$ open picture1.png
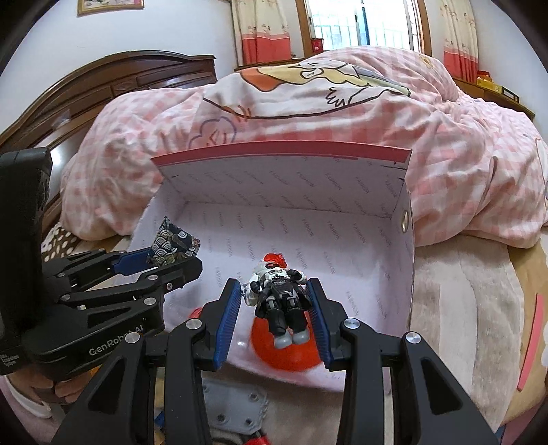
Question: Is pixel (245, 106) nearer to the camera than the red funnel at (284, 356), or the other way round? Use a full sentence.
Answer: Looking at the red funnel at (284, 356) and pixel (245, 106), what sits nearer the lens is the red funnel at (284, 356).

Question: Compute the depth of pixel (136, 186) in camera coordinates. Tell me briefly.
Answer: Pixel (136, 186) sits 10.4 in from the camera.

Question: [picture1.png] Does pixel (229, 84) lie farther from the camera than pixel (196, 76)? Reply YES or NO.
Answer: NO.

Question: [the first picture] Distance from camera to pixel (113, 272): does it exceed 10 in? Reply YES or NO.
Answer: NO.

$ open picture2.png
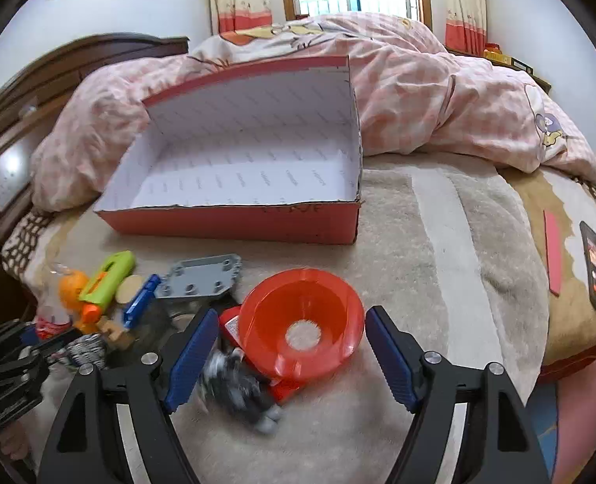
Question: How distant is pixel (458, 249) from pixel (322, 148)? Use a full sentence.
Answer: The segment joining pixel (322, 148) and pixel (458, 249) has a length of 6.7 in.

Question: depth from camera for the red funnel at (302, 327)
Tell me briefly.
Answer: The depth of the red funnel at (302, 327) is 5.6 in.

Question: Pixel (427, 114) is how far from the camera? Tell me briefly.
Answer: The distance between the lens and pixel (427, 114) is 9.4 in.

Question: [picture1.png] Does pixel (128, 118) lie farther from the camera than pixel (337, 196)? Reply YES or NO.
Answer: YES.

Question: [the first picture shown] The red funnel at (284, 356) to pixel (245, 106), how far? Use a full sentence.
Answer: Measured in 3D, the distance from the red funnel at (284, 356) to pixel (245, 106) is 10.6 in.

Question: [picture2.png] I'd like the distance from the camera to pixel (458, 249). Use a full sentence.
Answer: From where the picture was taken, pixel (458, 249) is about 6.6 in away.

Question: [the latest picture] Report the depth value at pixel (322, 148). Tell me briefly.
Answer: The picture puts pixel (322, 148) at a depth of 9.7 in.

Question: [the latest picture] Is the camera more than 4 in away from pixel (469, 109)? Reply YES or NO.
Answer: YES.

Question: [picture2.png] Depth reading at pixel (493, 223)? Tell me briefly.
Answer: The camera sees pixel (493, 223) at a depth of 6.9 in.

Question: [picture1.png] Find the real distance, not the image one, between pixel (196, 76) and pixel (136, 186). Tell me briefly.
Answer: The 3D distance between pixel (196, 76) and pixel (136, 186) comes to 65.9 in.

